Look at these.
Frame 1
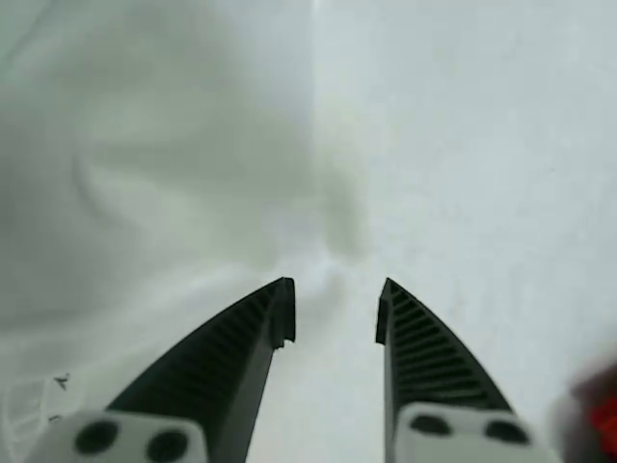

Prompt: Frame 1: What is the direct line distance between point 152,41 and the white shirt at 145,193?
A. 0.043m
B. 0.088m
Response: A

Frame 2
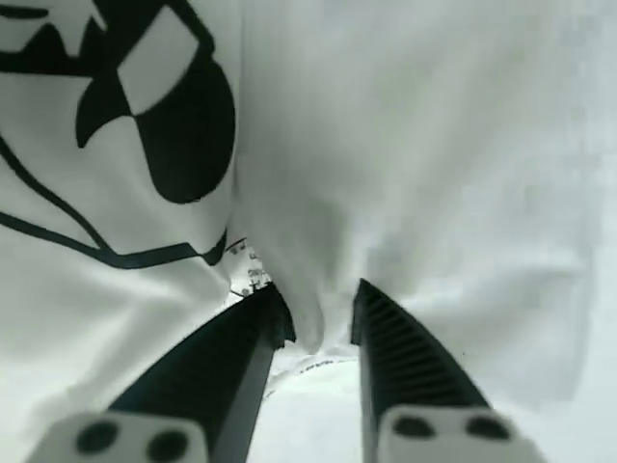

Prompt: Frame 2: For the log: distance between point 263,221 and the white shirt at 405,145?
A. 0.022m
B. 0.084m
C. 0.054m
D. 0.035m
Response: C

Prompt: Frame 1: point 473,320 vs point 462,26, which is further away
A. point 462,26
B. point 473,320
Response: B

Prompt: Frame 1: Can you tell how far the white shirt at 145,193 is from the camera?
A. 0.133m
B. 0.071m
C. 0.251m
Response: A

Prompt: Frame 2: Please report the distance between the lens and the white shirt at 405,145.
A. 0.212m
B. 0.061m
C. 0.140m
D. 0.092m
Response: C

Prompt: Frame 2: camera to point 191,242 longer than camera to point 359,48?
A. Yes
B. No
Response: A

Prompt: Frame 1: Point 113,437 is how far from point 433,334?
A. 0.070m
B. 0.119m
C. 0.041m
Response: A

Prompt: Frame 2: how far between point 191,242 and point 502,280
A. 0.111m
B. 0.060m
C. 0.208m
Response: A

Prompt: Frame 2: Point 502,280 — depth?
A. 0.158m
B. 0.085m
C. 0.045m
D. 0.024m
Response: A

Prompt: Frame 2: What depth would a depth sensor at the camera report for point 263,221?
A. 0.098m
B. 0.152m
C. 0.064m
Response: B

